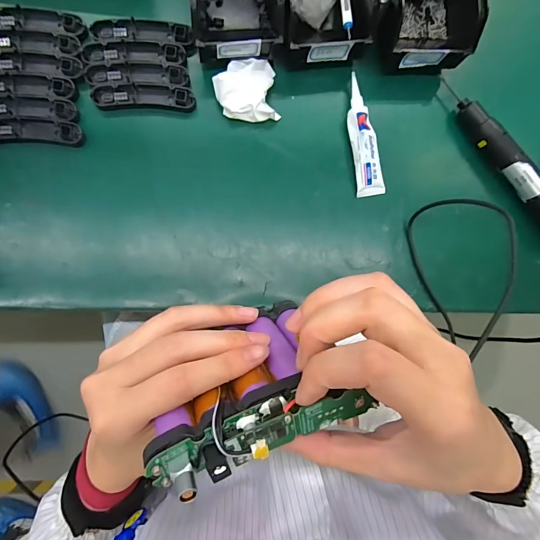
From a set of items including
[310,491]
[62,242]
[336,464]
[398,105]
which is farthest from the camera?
[398,105]

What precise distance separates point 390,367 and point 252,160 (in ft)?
1.243

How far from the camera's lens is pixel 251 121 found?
0.461m

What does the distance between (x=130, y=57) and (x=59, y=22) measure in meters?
0.092

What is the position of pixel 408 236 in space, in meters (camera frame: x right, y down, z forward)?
(0.183, -0.045, 0.485)

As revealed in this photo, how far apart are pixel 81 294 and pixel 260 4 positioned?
435 millimetres

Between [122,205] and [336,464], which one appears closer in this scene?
[336,464]

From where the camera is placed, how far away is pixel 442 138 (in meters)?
0.497

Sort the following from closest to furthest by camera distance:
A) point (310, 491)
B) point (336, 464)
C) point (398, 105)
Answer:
point (336, 464) → point (310, 491) → point (398, 105)

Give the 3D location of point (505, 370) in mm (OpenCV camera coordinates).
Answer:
(798, 344, 1233)

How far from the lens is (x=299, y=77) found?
1.554 ft

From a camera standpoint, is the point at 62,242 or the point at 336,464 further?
the point at 62,242

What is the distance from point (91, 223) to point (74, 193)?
4.3cm

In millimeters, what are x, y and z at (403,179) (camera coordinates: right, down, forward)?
(177, -120, 487)

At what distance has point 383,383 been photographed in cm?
13.7

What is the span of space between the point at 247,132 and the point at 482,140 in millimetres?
309

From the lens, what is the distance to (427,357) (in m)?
0.152

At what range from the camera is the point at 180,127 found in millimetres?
456

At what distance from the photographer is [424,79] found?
1.617 feet

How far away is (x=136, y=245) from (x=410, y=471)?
392 mm

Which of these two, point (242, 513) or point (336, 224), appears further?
point (336, 224)

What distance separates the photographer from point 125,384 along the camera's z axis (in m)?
0.179

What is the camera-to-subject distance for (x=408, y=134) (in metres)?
0.490
